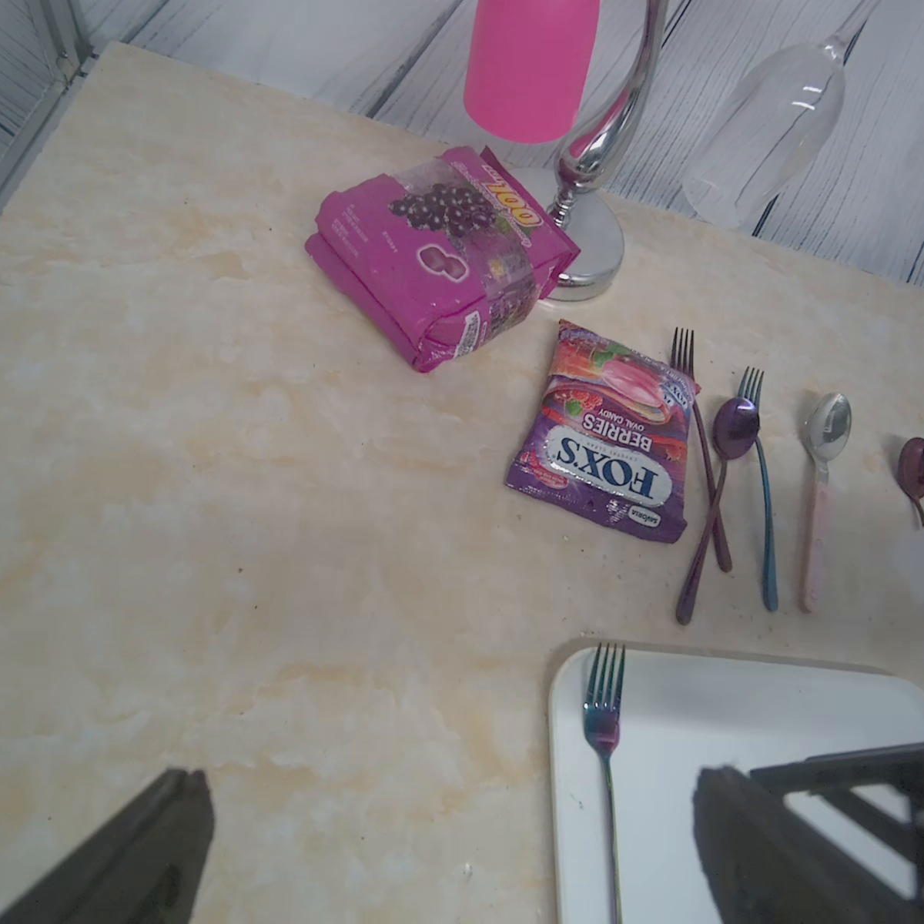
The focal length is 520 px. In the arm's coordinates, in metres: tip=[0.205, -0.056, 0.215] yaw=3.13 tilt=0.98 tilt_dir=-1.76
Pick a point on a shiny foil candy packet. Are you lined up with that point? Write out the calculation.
Shiny foil candy packet: at (607, 448)
Where the gripper would land if lowered vertically: (329, 770)
Gap right in the image ~ 0.175 m
Gap up in the image ~ 0.188 m
Image right, in the arm's axes = (cos(yaw), sin(yaw)) = (cos(3.13), sin(3.13)) = (-1.000, 0.012)
Image up, in the arm's axes = (-sin(yaw), cos(yaw)) = (-0.012, -1.000)
Move = gap right * image right + gap up * image up = 0.175 * (-1.000, 0.012) + 0.188 * (-0.012, -1.000) = (-0.177, -0.186) m
Target = tip + move = (0.205, -0.056) + (-0.177, -0.186) = (0.028, -0.242) m
Distance to move = sqrt((-0.177)**2 + (-0.186)**2) = 0.257 m
Lined up (within 0.02 m)? 0.257 >= 0.02, so no
